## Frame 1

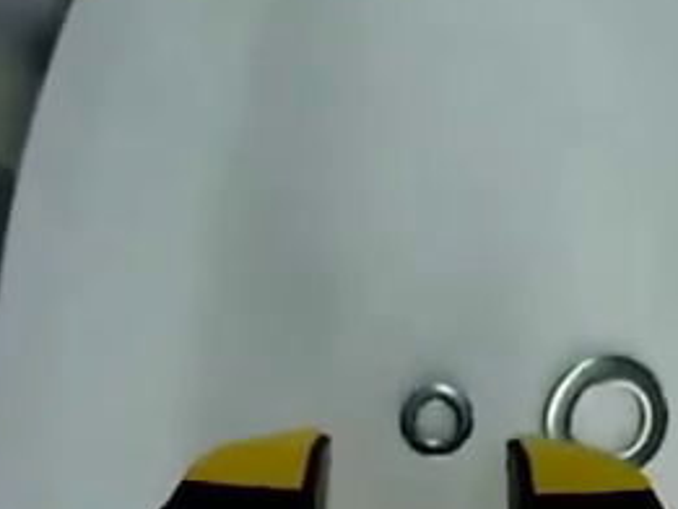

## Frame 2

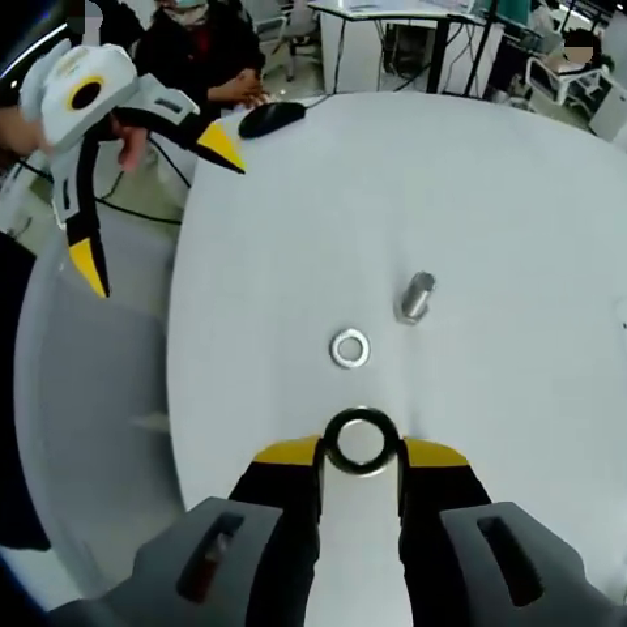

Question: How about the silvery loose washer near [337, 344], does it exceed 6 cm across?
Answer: No

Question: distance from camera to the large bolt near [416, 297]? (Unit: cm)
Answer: Looking through the camera, the large bolt near [416, 297] is about 21.2 cm away.

